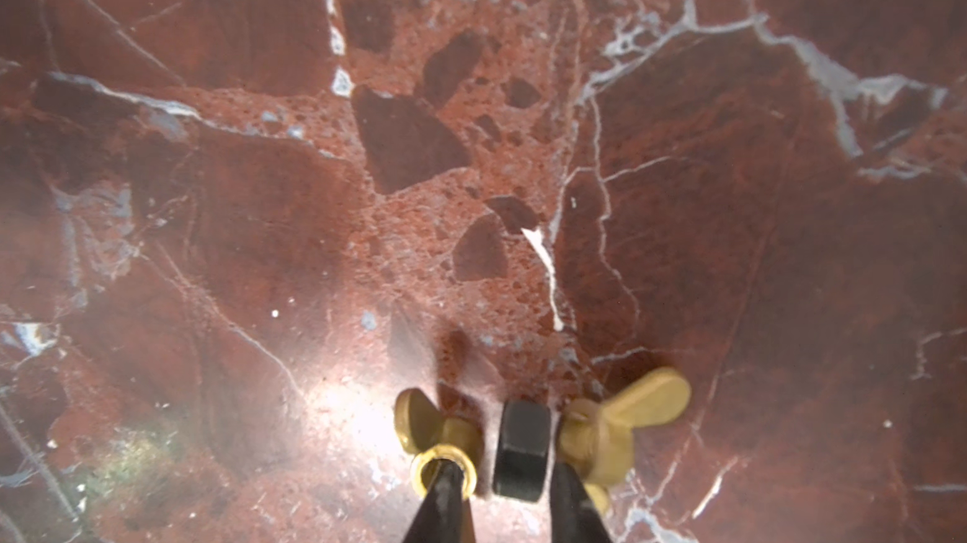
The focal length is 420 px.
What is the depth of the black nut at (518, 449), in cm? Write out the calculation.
Actual size ~ 1.2 cm
Edges: (497, 447), (549, 454)
Size in the image = sqrt((549 - 497)**2 + (454 - 447)**2) = 52 px
Distance from the camera = focal length * actual size / size in the image = 420 * 1.2 / 52 = 9.7 cm
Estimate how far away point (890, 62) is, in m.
0.096
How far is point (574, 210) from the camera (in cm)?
10.7
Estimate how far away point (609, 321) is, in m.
0.110
